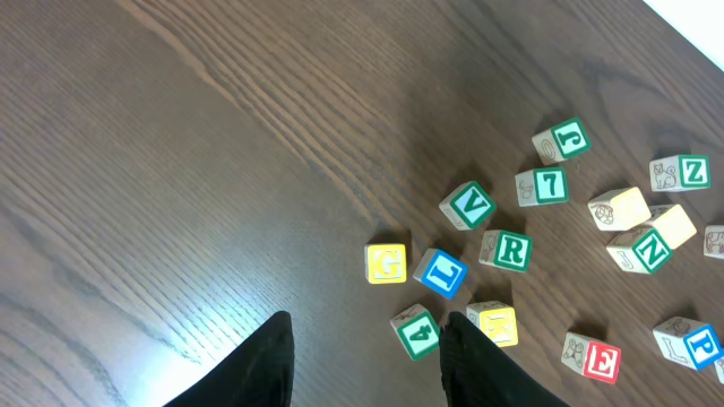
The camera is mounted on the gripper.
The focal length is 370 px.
Who's closer to the camera, the point at (x=370, y=257) or the point at (x=666, y=123)?
The point at (x=370, y=257).

What's the 3D distance the point at (x=248, y=80) to the point at (x=370, y=257), in cm?
Approx. 18.8 centimeters.

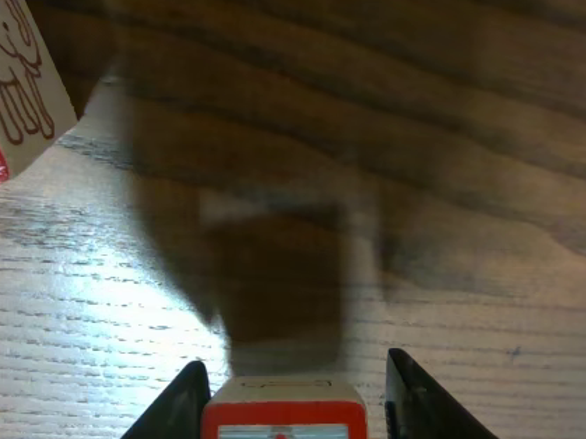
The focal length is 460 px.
Who's closer to the camera, the point at (x=460, y=294) or the point at (x=220, y=53)?
The point at (x=220, y=53).

What's the 3D distance the point at (x=434, y=101) to the point at (x=460, y=294), in cm?
Approx. 4.9 centimeters.

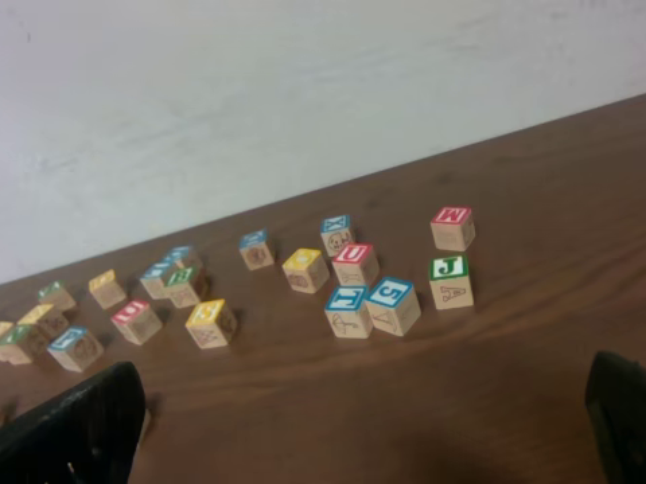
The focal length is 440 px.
Who's closer to the camera, the point at (x=241, y=382) or the point at (x=300, y=258)?
The point at (x=241, y=382).

What's the 3D distance the point at (x=241, y=382) to the point at (x=300, y=258), in cm?
Approx. 12.6 centimeters.

